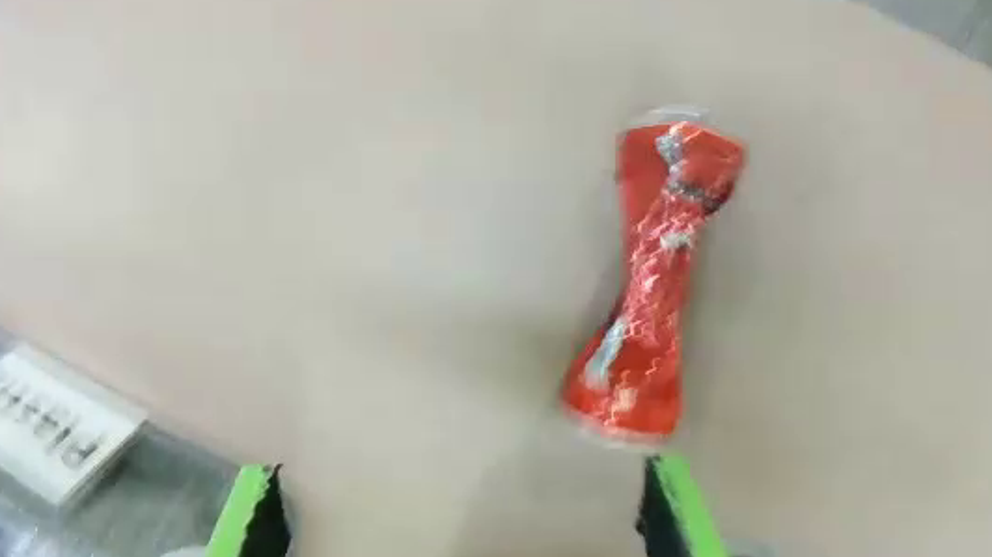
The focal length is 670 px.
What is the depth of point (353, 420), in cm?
31.9
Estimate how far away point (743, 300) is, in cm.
27.6
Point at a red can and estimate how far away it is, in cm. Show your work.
Location: (655, 291)
Edges: (611, 437), (689, 122)
Span in the image = sqrt((689 - 611)^2 + (437 - 122)^2) = 325 px
Real span: about 12.0 cm
Depth = focal length * real span / span in the image = 670 * 12.0 / 325 = 24.7 cm
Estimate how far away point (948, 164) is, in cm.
24.9
